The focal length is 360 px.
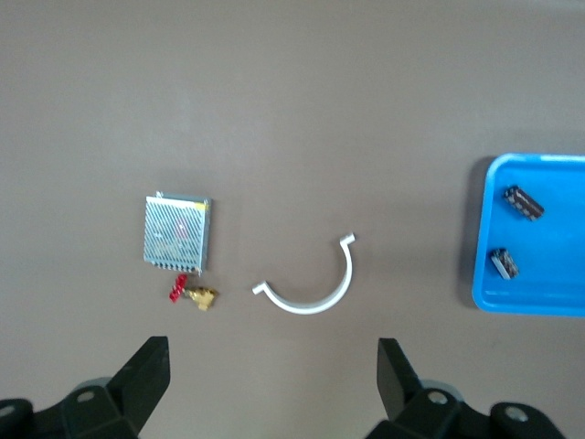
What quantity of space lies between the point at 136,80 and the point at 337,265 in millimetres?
464

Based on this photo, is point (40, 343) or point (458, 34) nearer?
point (458, 34)

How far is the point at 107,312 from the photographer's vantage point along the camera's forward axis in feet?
2.16

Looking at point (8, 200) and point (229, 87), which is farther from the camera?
point (8, 200)

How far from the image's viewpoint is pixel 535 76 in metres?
0.56

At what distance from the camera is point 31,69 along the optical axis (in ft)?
1.95

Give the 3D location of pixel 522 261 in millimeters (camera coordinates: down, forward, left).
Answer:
(65, 606, -391)

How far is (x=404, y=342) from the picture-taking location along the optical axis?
2.102ft

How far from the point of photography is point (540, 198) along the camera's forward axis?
1.930ft

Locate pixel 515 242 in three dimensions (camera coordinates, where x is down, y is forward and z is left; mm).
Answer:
(33, 601, -376)

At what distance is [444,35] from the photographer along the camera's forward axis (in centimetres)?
55.9

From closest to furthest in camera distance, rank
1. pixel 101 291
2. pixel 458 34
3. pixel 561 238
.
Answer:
1. pixel 458 34
2. pixel 561 238
3. pixel 101 291

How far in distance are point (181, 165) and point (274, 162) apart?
161 mm

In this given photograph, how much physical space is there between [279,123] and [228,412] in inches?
21.61

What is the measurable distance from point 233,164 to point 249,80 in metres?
0.14

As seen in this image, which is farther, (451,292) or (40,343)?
(40,343)

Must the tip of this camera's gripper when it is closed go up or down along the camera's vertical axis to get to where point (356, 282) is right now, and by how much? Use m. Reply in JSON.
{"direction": "down", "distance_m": 0.042}

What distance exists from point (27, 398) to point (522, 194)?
98.1cm

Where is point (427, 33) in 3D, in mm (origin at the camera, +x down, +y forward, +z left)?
(-302, 559, -210)

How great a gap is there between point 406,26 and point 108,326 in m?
0.74

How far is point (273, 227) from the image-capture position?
0.62 meters

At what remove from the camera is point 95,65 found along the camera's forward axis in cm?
58.9

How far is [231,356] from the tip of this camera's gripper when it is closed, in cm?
54.1

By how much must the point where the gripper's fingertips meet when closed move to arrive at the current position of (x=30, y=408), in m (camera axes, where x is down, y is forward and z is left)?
(-0.008, -0.061, 0.067)

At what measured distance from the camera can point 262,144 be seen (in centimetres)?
59.8

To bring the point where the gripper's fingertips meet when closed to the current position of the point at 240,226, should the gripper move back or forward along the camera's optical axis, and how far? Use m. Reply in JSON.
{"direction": "forward", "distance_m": 0.457}

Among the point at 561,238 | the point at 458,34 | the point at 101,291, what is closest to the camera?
the point at 458,34
